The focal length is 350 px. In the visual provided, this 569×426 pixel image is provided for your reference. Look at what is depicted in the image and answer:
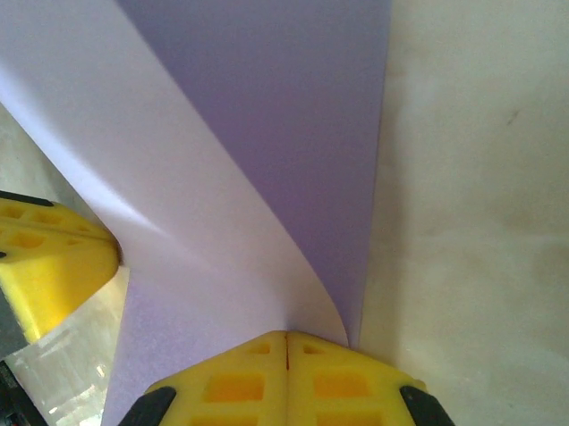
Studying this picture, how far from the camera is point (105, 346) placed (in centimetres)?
18.2

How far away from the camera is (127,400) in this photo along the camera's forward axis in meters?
0.178

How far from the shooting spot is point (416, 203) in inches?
2.50

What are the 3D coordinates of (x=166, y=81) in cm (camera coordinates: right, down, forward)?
(-3.3, -3.7, 9.9)

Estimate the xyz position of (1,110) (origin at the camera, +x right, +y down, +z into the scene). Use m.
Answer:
(-0.160, -0.058, 0.198)

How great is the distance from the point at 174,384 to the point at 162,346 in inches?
3.27

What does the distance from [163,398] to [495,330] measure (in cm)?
5.8

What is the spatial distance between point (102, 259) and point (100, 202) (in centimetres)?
2.4

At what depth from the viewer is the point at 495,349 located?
0.061 m

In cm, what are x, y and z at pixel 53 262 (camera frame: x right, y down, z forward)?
(-8.0, 1.7, 12.1)

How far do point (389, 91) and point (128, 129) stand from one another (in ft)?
0.296

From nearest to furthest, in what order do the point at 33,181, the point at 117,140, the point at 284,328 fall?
the point at 284,328 → the point at 117,140 → the point at 33,181

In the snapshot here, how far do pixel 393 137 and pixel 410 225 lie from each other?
16 millimetres

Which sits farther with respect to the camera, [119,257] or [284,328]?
[119,257]

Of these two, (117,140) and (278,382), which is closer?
(278,382)

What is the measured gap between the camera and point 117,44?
0.110 m

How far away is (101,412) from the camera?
213mm

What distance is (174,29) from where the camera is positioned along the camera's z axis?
0.092 metres

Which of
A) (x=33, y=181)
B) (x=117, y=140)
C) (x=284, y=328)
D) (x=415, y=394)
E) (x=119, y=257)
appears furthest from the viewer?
(x=33, y=181)

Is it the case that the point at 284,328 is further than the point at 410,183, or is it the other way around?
the point at 284,328

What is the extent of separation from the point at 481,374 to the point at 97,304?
0.173m

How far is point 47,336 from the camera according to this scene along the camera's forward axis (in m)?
0.250

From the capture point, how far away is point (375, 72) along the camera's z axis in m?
0.062
